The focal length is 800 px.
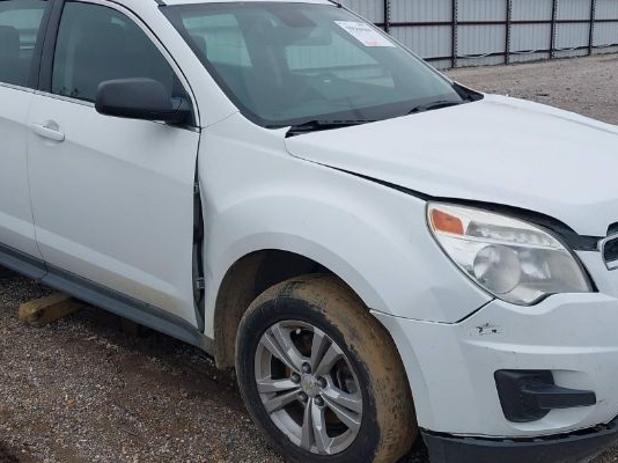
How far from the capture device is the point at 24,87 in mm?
4108

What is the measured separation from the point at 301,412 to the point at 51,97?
2020 millimetres

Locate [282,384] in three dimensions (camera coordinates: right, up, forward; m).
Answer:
(-0.10, -0.60, 3.08)

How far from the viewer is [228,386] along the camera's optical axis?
3.93 m

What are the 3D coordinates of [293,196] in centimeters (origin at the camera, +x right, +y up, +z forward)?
(-6, 13, 293)

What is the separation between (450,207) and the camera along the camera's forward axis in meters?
2.63

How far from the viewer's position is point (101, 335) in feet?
14.9

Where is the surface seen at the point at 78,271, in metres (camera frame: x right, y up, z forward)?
(-1.15, -0.20, 3.94)

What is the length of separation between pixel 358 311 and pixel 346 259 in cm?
21

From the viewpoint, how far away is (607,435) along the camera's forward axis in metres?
2.60

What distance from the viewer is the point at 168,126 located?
11.1ft

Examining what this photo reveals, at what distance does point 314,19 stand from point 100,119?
4.01 ft

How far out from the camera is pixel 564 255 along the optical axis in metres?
2.56

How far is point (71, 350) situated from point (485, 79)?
18202mm

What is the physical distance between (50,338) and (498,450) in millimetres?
2842

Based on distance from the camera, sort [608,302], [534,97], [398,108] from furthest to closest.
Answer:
[534,97], [398,108], [608,302]

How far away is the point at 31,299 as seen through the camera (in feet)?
16.5

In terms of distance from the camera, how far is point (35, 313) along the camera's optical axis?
4.53m

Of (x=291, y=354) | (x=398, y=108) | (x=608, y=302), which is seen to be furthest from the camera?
(x=398, y=108)

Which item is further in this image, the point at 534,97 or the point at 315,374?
the point at 534,97

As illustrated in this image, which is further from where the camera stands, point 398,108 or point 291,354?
point 398,108

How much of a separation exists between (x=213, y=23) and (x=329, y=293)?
151 cm

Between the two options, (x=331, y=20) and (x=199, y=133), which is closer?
(x=199, y=133)
